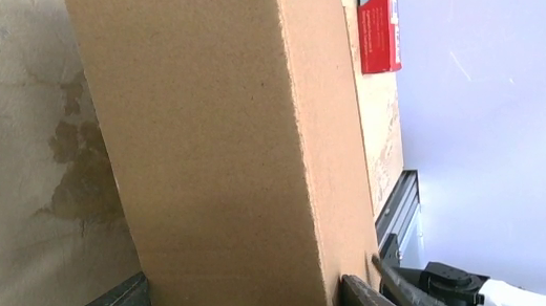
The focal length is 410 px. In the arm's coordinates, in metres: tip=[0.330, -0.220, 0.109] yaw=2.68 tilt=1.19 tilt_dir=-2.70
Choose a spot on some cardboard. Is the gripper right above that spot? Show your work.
Cardboard: at (219, 77)
Going straight down, the gripper lands at: (79, 256)
Error right in the image ≈ -0.042 m, after correcting for the viewing angle (in raw pixels, the point is right of the landing spot)
Error up in the image ≈ 0.060 m
Image right, in the arm's axes = (cos(yaw), sin(yaw)) = (cos(2.68), sin(2.68)) = (-0.895, 0.445)
Image up, in the arm's axes = (-sin(yaw), cos(yaw)) = (-0.445, -0.895)
Move = error right * image right + error up * image up = -0.042 * (-0.895, 0.445) + 0.060 * (-0.445, -0.895) = (0.011, -0.072) m
Target = tip + move = (0.330, -0.220) + (0.011, -0.072) = (0.341, -0.292) m
Distance to move = sqrt(0.011^2 + (-0.072)^2) = 0.073 m
Lined up (within 0.02 m)? 0.073 >= 0.02, so no
